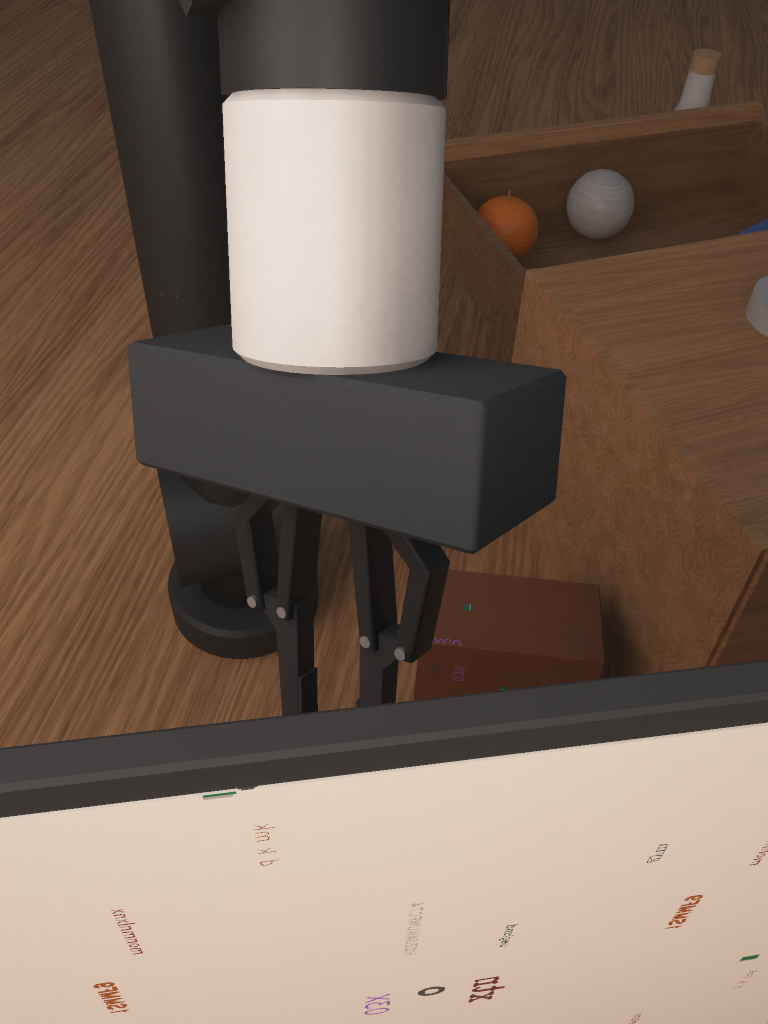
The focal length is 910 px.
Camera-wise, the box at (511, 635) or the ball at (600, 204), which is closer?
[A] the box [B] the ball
A
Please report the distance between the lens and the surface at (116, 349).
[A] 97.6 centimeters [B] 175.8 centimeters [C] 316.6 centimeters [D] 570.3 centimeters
A
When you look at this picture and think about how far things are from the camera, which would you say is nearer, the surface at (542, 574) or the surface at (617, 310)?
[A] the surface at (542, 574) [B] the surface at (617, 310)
B
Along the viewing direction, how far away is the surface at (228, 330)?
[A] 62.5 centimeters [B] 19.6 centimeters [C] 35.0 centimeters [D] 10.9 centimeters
C
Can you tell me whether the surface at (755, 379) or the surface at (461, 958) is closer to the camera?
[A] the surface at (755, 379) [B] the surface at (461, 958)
B
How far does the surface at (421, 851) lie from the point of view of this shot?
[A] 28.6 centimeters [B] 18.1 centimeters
B
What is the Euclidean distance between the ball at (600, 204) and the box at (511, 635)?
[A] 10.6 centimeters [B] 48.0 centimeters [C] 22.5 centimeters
B
